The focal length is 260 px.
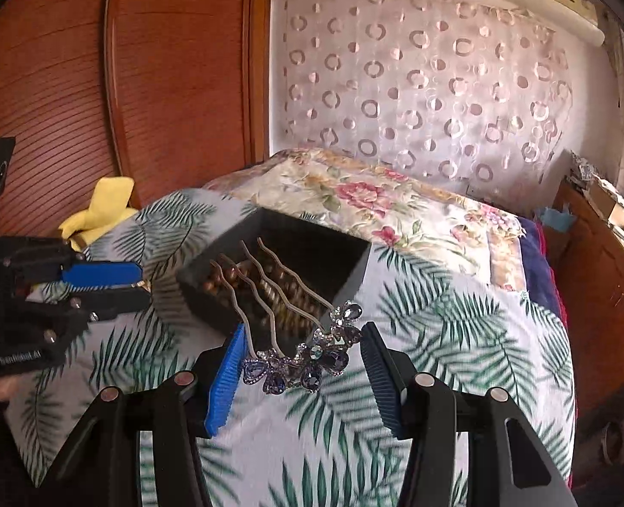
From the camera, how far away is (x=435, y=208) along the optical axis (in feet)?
3.454

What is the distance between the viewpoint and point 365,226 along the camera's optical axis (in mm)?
884

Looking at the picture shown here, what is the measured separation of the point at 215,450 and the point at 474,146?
2.077 meters

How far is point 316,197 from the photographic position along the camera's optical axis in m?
1.034

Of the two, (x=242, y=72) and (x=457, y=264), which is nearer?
(x=457, y=264)

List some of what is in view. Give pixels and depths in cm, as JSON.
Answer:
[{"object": "jewelled hair comb", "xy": [306, 356], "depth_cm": 10.9}, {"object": "wooden wardrobe", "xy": [135, 82], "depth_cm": 60.2}]

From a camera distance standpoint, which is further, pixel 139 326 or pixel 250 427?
pixel 139 326

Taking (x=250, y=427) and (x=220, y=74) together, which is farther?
(x=220, y=74)

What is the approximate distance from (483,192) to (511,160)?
35.1 cm

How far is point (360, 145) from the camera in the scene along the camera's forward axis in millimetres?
1953

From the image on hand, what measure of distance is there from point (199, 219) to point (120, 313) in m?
0.273

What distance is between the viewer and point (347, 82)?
170.1 centimetres

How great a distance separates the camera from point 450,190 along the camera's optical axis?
1803 millimetres

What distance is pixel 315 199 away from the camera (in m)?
1.018

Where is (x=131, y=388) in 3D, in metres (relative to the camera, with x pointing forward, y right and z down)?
(0.163, -0.154, 0.113)

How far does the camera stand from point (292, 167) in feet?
3.963

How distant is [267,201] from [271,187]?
0.110m

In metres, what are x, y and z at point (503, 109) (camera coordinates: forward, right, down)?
(1.256, 1.328, -1.004)
